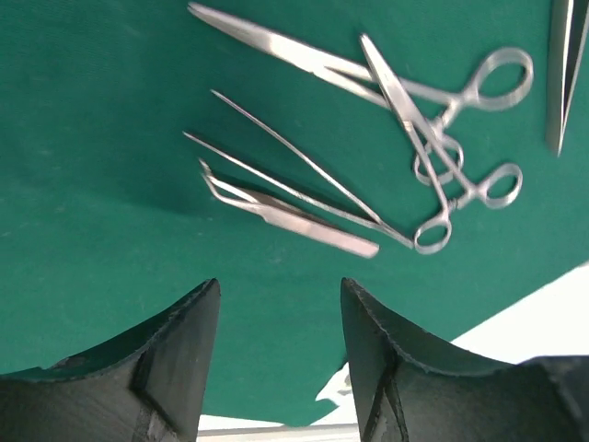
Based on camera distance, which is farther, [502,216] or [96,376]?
[502,216]

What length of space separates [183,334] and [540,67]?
0.586 ft

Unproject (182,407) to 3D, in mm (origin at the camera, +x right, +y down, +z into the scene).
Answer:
(-32, 50, 97)

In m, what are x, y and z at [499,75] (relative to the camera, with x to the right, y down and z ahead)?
(0.086, -0.064, 0.153)

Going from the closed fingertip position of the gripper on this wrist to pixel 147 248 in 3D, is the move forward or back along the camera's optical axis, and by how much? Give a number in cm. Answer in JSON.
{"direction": "forward", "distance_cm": 2.1}

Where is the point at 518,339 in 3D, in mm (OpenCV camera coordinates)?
(238, 126, 388)

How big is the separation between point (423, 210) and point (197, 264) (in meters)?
0.126

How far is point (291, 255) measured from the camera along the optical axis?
19.8cm

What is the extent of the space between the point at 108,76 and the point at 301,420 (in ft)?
1.226

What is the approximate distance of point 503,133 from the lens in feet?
0.577

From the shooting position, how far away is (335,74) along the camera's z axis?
134 millimetres

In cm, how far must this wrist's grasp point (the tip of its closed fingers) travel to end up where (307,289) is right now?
7.7

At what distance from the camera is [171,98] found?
0.127 m

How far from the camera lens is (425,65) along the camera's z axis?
142 mm

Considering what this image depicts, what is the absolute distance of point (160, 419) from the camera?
0.081 m

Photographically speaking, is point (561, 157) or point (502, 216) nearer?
point (561, 157)

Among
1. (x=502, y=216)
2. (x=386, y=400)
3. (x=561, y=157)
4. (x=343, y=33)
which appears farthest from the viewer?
(x=502, y=216)

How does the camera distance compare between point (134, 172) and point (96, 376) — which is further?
point (134, 172)

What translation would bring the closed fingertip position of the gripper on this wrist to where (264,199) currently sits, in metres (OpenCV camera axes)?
(-0.008, -0.036, 0.017)

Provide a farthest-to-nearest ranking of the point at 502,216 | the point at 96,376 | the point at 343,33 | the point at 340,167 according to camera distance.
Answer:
the point at 502,216 > the point at 340,167 > the point at 343,33 > the point at 96,376

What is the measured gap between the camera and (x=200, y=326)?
11.5 cm

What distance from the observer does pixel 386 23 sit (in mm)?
127

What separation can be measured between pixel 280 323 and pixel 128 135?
15.6 cm

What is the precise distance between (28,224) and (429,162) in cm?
17.9

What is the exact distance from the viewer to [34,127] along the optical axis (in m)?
0.122

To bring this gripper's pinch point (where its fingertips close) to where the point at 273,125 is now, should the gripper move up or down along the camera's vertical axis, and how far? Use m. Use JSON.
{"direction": "up", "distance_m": 0.064}

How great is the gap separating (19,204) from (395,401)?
5.98 inches
